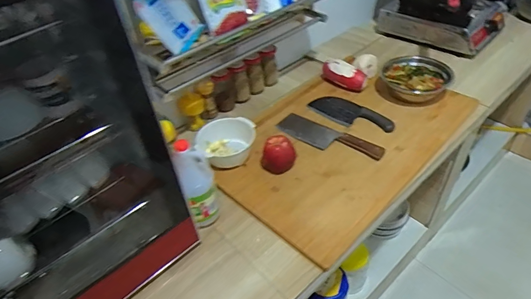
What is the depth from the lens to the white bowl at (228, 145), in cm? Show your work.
Edges: (193, 139), (255, 139)
Actual span parallel to the image plane ~ 15.2 cm
Span in pixels = 255 - 193 = 62 px
Focal length ~ 370 px
Distance from the camera = focal length * actual span / span in pixels = 370 * 15.2 / 62 = 90.7 cm
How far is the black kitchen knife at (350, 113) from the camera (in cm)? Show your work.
Edges: (313, 100), (392, 131)
Actual span parallel to the image plane ~ 23.6 cm
Span in pixels = sqrt((392 - 313)**2 + (131 - 100)**2) = 85 px
Distance from the camera = focal length * actual span / span in pixels = 370 * 23.6 / 85 = 102.7 cm
